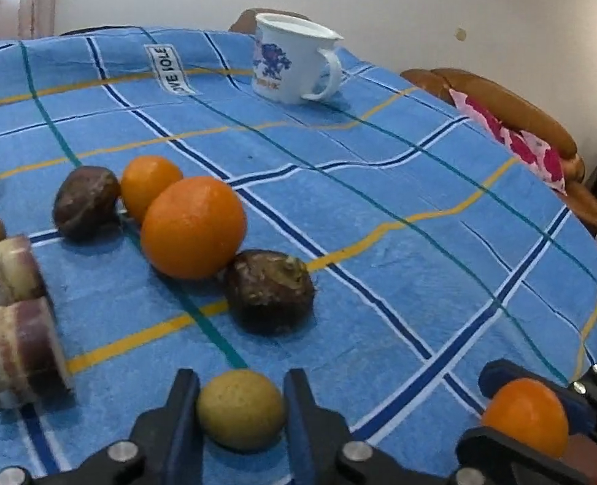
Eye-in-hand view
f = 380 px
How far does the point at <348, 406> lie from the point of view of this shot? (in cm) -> About 13.2 centimeters.
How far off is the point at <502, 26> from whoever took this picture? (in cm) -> About 238.8 centimeters.
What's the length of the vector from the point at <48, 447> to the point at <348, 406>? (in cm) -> About 10.7 centimeters.
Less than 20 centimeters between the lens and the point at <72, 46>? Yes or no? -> No.
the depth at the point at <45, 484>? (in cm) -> About 5.3 centimeters.
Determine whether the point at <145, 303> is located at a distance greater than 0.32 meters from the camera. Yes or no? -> No.
